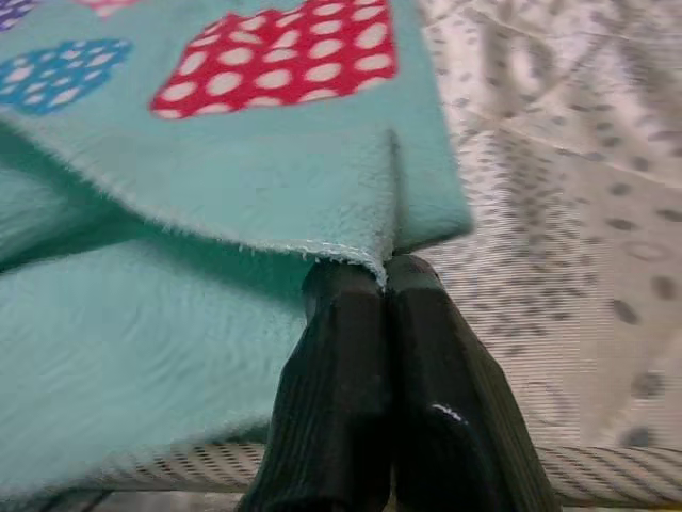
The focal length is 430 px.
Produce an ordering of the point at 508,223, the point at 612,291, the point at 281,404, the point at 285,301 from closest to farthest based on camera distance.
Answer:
the point at 281,404, the point at 285,301, the point at 612,291, the point at 508,223

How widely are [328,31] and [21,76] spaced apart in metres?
0.224

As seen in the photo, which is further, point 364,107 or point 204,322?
point 364,107

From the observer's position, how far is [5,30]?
1.253ft

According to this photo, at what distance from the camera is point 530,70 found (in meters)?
0.216

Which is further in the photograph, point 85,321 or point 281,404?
point 85,321

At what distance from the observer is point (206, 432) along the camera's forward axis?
9.5 centimetres

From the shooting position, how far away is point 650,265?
0.129 metres

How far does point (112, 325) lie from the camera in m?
0.115

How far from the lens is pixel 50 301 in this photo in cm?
12.3

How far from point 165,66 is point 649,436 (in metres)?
0.299

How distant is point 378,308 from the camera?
2.83 inches

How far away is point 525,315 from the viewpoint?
12.3 cm

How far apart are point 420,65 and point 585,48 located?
0.085 metres

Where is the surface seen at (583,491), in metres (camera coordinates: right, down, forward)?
(0.051, 0.051, 0.092)

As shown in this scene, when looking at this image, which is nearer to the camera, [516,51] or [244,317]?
[244,317]

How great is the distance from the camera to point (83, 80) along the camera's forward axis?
28.2 centimetres

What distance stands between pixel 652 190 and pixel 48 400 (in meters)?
0.197

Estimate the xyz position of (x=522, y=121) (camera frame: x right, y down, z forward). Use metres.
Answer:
(0.079, -0.057, 0.189)

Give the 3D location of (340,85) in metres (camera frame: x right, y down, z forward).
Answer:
(-0.001, -0.085, 0.222)

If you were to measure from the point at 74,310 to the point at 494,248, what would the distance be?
0.128 metres

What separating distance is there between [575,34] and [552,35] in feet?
0.037

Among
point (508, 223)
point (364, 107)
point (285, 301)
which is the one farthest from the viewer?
point (364, 107)
